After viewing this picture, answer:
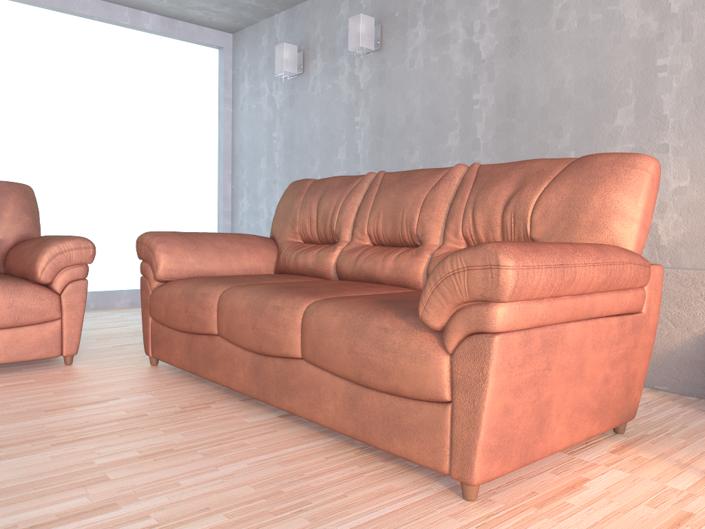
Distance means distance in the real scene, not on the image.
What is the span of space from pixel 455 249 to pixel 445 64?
1811 millimetres

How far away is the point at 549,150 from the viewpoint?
3244 millimetres

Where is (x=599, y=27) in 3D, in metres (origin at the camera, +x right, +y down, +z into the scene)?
(1.22, -1.17, 3.02)

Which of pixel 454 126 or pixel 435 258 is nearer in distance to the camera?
pixel 435 258

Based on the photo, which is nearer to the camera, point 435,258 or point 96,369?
point 435,258

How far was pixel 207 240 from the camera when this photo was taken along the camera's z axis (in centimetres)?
307

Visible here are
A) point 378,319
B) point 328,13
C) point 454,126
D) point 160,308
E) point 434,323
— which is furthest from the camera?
point 328,13

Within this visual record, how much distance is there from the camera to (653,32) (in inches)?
111

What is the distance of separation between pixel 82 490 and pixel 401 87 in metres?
3.21

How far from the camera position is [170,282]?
9.21 feet

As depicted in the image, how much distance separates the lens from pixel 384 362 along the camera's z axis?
1.68 m

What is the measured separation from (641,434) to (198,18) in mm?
4738

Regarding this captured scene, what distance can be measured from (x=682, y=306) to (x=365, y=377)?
1614mm

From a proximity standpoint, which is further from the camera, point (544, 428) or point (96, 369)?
point (96, 369)

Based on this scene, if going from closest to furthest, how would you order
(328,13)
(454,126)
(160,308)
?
(160,308)
(454,126)
(328,13)

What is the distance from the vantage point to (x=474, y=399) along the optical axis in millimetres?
1483

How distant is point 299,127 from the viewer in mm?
4902

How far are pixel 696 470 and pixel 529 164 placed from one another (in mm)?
1153

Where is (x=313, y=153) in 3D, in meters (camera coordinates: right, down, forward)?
(-0.30, -0.87, 4.77)

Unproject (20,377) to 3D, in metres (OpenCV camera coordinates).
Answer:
(-1.47, 0.50, 2.70)

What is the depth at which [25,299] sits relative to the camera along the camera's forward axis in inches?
109

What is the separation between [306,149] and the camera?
484 centimetres

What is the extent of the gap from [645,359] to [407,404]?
90 centimetres
